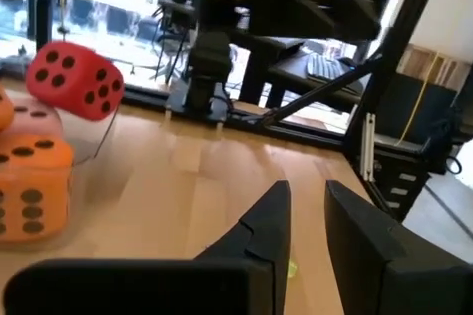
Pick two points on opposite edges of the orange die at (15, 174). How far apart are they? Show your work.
Actual size ≈ 10.7 cm
Edges: (12, 241), (18, 134)
Apparent size = √((18 - 12)² + (241 - 134)²) = 107 px
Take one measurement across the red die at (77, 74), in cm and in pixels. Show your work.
Actual size ≈ 8.2 cm
Edges: (64, 109), (88, 49)
Apparent size = √((88 - 64)² + (109 - 49)²) = 65 px
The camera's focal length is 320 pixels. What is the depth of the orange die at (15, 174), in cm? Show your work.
Distance = focal length × actual size / apparent size = 320 × 10.7 / 107 = 32.0 cm
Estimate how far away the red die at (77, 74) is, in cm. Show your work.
Distance = focal length × actual size / apparent size = 320 × 8.2 / 65 = 40.4 cm
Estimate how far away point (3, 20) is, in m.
2.73
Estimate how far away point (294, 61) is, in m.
1.18
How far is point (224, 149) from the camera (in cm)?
63.3
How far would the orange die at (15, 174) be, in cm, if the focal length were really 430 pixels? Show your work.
Distance = focal length × actual size / apparent size = 430 × 10.7 / 107 = 43.0 cm
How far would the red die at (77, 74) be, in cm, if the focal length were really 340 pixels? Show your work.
Distance = focal length × actual size / apparent size = 340 × 8.2 / 65 = 42.9 cm
